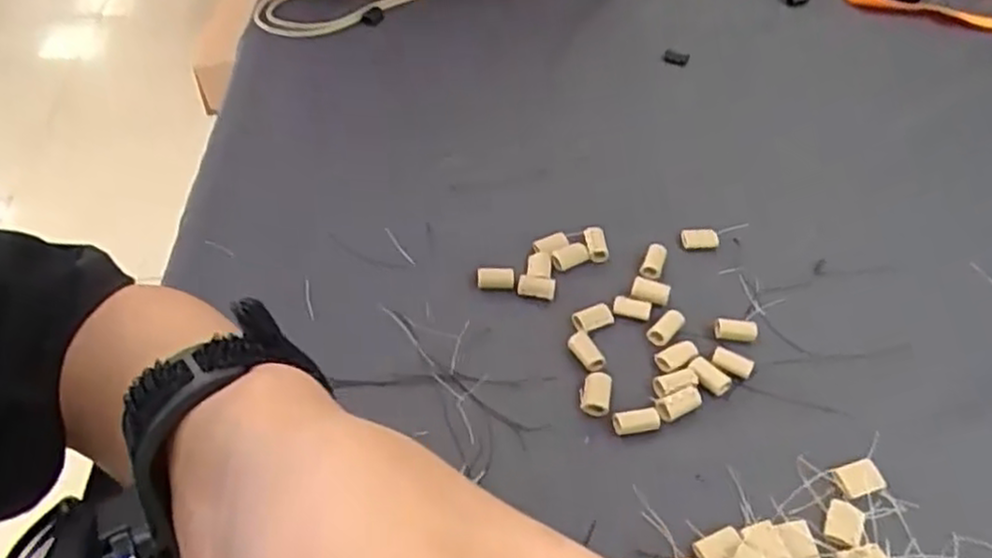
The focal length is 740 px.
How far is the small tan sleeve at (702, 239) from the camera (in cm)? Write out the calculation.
Opposite edges: (680, 239), (719, 238)
Actual size: about 2.4 cm
Size in the image = sqrt((719 - 680)^2 + (239 - 238)^2) = 39 px
Distance from the camera = focal length * actual size / size in the image = 740 * 2.4 / 39 = 45.5 cm
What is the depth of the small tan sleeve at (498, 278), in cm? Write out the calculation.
Opposite edges: (476, 278), (515, 278)
Actual size: about 2.2 cm
Size in the image = 515 - 476 = 39 px
Distance from the camera = focal length * actual size / size in the image = 740 * 2.2 / 39 = 41.7 cm
